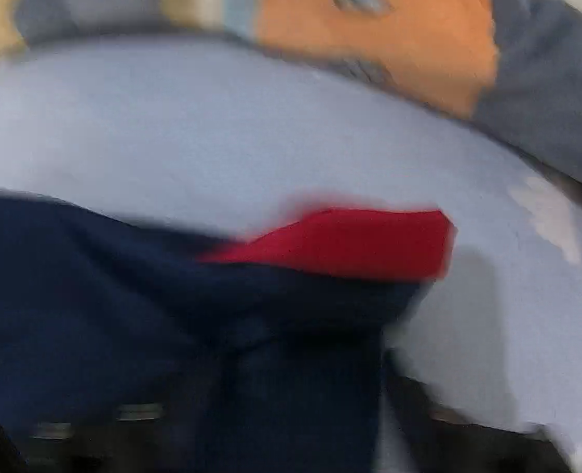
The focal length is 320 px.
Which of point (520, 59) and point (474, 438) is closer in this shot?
point (474, 438)

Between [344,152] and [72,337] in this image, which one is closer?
[72,337]

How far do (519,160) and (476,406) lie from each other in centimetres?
23.6

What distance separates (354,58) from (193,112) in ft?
0.432

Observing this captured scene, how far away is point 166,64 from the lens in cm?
25.0

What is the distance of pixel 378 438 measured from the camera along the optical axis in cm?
12.8

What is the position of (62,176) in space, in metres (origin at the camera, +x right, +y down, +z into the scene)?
(-0.161, -0.047, 0.181)

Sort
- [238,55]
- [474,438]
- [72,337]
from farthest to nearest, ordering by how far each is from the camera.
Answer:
1. [238,55]
2. [72,337]
3. [474,438]

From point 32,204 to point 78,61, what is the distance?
20.7 centimetres

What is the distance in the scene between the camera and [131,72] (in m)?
0.243

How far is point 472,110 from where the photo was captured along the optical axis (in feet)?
0.729

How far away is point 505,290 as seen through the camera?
0.176 meters

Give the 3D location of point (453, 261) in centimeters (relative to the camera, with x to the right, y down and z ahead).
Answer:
(10.1, 1.4, 18.1)

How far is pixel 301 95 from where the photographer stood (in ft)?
0.782

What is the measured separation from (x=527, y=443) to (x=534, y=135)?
25.1 cm

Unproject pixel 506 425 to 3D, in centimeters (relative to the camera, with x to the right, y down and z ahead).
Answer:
(12.7, 10.7, 13.0)

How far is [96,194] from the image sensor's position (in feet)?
0.576

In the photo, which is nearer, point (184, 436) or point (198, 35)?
point (184, 436)

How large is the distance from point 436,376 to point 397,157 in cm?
15.0

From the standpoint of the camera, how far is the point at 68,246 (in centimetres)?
15.5

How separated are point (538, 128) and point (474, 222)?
0.363ft

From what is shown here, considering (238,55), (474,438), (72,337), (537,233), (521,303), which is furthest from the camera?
(238,55)

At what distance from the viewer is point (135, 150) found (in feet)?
0.643
